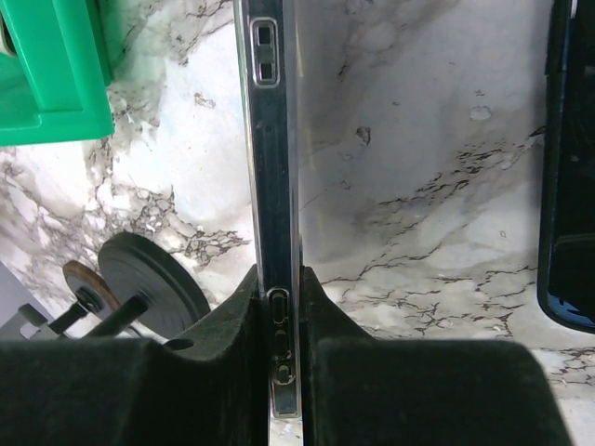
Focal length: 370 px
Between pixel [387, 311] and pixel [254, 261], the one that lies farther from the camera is pixel [254, 261].
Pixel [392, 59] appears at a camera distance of 12.0 cm.
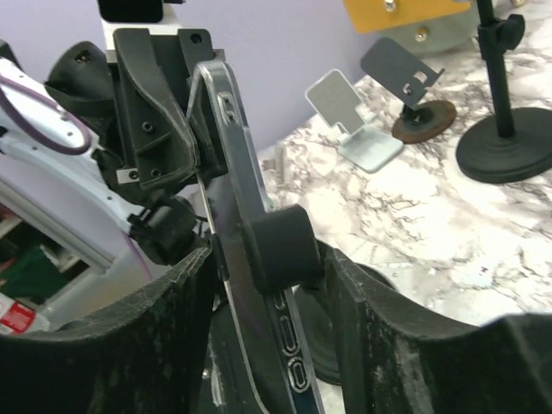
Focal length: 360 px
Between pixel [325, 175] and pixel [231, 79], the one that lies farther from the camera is pixel [325, 175].
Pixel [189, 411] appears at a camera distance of 10.9 cm.
